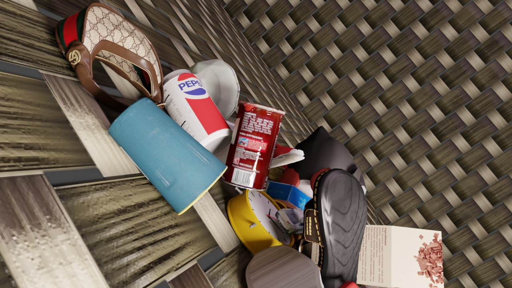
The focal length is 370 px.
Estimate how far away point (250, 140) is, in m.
0.511
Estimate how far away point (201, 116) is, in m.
0.543
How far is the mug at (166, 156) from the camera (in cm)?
41.5
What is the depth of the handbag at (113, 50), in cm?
49.3
